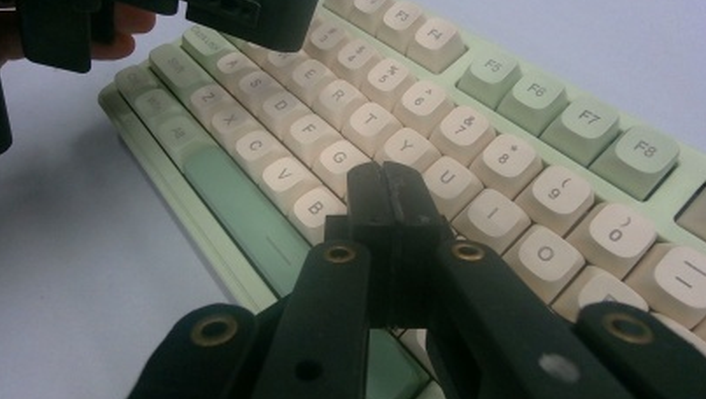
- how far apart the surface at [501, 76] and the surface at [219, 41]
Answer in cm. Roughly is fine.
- Approximately 13 centimeters.
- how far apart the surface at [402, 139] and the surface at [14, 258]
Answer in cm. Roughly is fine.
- Approximately 18 centimeters.
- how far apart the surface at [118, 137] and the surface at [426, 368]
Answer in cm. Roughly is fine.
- Approximately 19 centimeters.
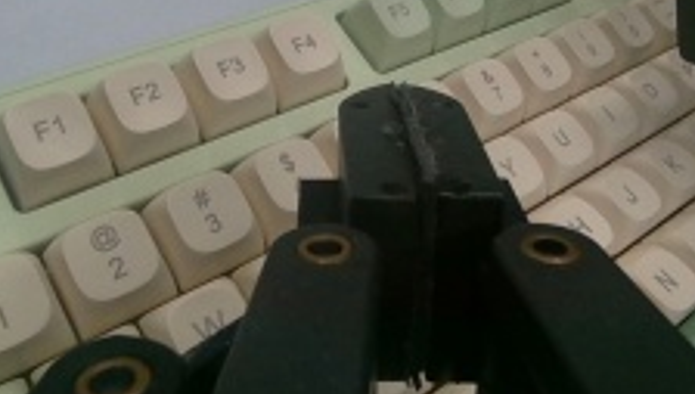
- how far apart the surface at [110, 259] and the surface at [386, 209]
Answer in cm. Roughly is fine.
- Approximately 6 centimeters.
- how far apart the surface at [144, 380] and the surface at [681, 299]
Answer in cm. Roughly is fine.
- Approximately 12 centimeters.
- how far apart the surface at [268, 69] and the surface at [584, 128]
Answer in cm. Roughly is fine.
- Approximately 8 centimeters.
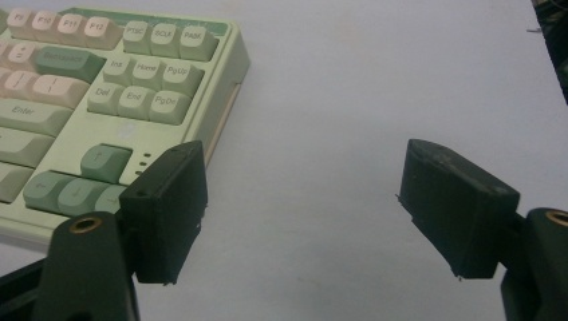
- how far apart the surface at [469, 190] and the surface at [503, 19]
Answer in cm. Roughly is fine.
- Approximately 23 centimeters.
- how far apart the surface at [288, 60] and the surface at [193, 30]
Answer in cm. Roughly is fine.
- Approximately 7 centimeters.
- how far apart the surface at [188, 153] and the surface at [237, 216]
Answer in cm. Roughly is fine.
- Approximately 7 centimeters.
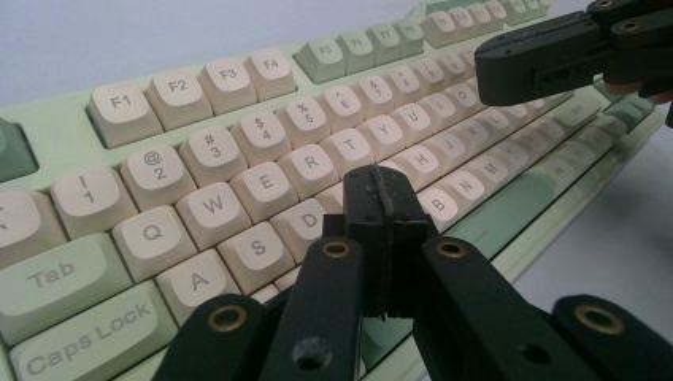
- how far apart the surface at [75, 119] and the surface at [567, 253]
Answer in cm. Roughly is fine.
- Approximately 22 centimeters.
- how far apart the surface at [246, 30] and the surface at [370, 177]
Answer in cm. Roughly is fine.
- Approximately 17 centimeters.
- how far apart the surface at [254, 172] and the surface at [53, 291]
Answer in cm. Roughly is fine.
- Approximately 6 centimeters.
